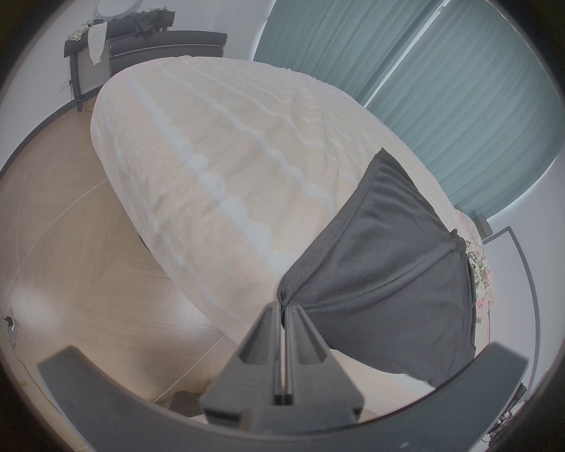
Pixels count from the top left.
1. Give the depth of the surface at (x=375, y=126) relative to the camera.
The surface at (x=375, y=126) sits about 572 mm away.
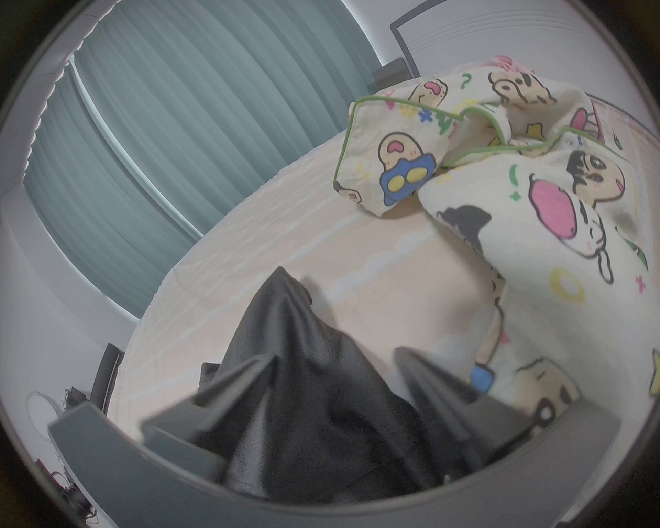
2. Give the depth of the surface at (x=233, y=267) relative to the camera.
The surface at (x=233, y=267) sits about 279 mm away.
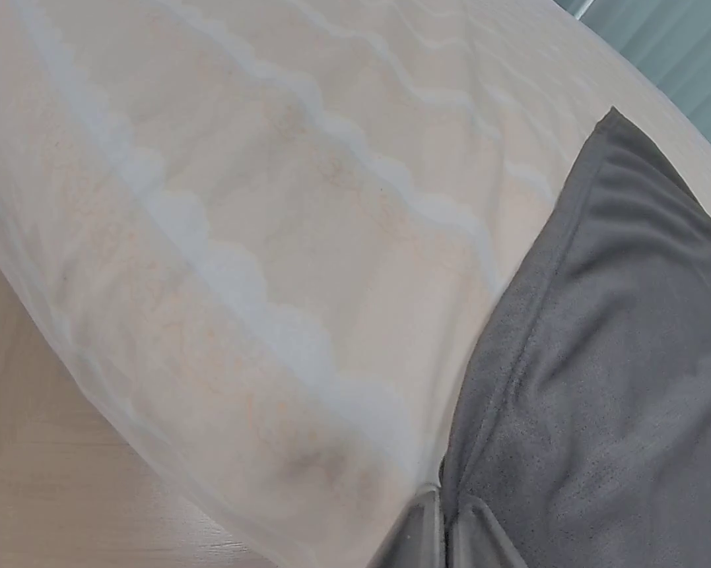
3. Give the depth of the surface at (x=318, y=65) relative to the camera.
The surface at (x=318, y=65) sits about 169 mm away.
